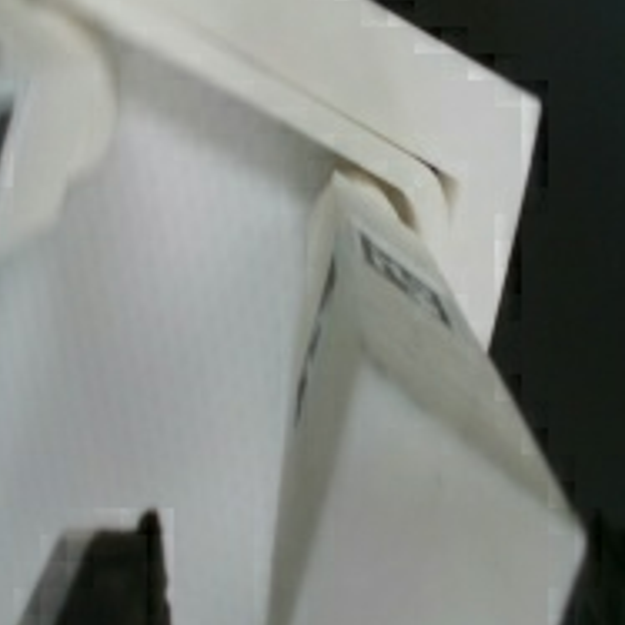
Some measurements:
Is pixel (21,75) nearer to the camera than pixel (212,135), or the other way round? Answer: pixel (21,75)
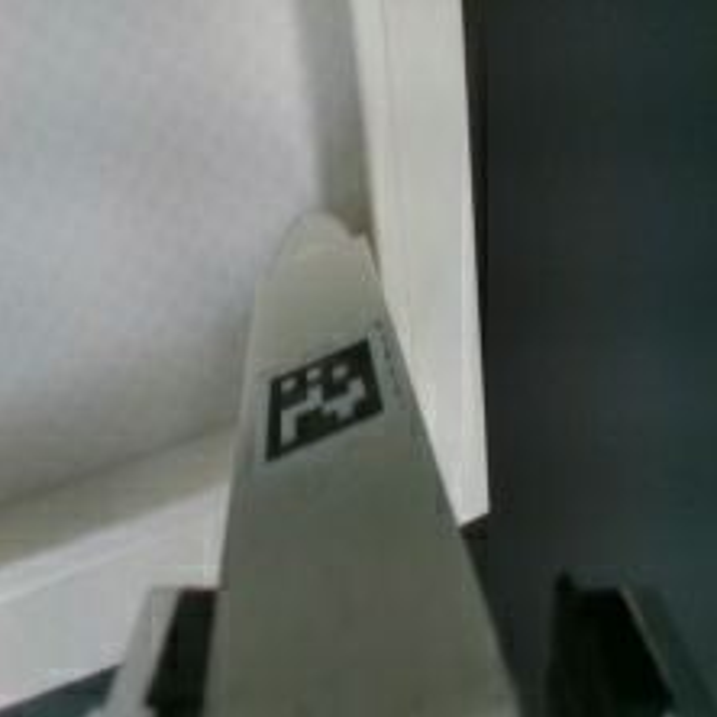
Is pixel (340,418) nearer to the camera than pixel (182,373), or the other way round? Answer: pixel (340,418)
